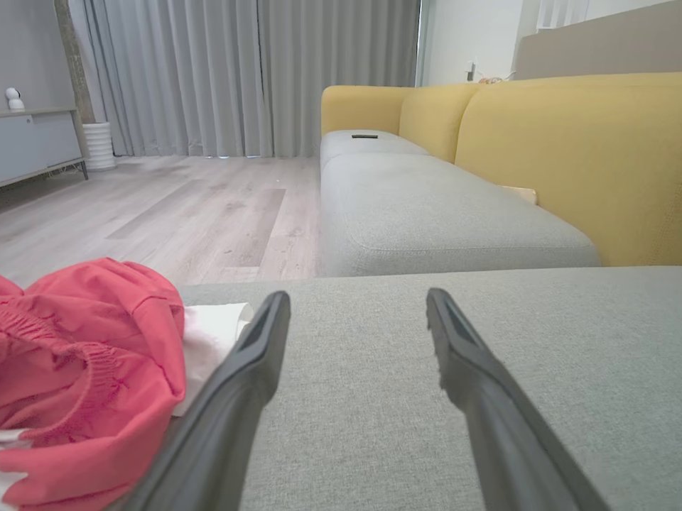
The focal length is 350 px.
camera depth of the spot at pixel [313, 133] = 3.7 m.
direct distance the spot at pixel [40, 243]–the spot at pixel [205, 235] = 0.7 m.
lens-to-spot at pixel [274, 492] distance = 0.2 m.
